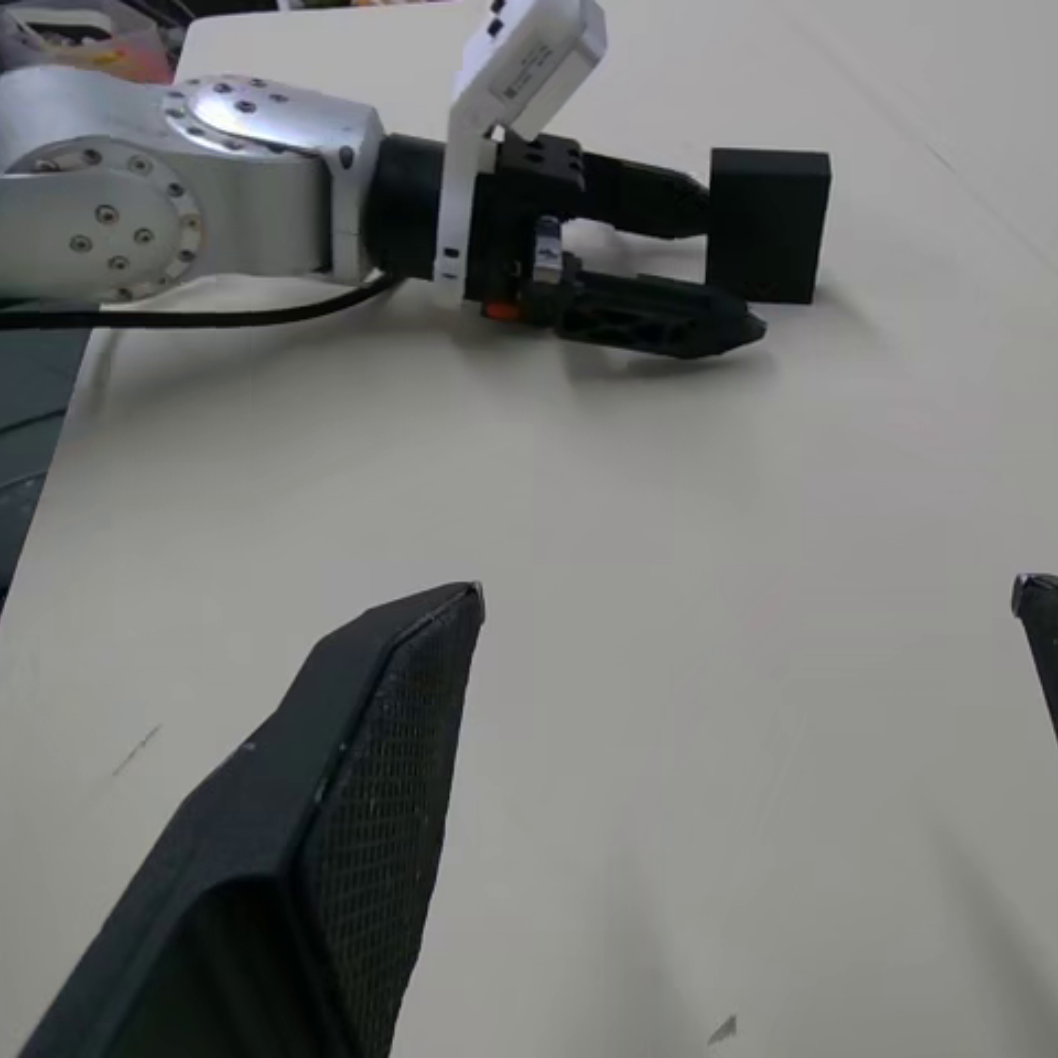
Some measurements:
width of the small black box? Give it in mm.
42 millimetres
Tell me how far into the scene the small black box sits, measured from the camera. Give it in mm.
315 millimetres
